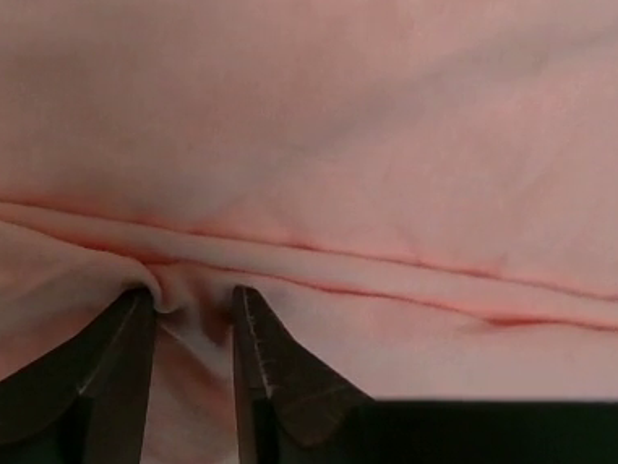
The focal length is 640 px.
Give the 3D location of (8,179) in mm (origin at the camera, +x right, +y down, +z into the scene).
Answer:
(-62, -11, 124)

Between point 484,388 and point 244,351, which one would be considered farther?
point 484,388

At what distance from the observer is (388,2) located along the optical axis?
12.7 centimetres

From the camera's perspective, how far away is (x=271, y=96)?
12.9 centimetres

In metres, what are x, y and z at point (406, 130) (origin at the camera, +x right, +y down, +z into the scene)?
(0.020, -0.021, 0.138)

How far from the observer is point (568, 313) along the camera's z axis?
16.8 centimetres

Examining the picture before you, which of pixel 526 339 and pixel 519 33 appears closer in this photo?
pixel 519 33

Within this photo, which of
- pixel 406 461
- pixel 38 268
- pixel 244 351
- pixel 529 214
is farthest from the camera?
pixel 529 214

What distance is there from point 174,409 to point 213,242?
0.045 m

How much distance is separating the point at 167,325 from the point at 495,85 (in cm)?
8.8

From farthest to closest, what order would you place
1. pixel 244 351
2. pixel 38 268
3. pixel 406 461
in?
pixel 38 268
pixel 244 351
pixel 406 461

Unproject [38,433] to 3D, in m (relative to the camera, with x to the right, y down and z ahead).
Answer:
(-0.027, 0.021, 0.061)

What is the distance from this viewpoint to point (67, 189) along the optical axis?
0.127 m

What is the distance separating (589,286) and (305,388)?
0.344 ft

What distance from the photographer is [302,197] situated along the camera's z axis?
0.140 meters

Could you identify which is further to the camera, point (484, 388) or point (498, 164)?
point (484, 388)

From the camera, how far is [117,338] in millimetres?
106

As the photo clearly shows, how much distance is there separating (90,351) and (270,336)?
0.030 metres

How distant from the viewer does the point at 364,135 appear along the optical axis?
0.447 feet

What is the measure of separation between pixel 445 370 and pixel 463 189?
0.156 ft

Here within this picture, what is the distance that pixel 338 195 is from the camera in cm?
14.1

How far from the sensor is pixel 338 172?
0.457 feet

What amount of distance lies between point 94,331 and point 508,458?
0.088m
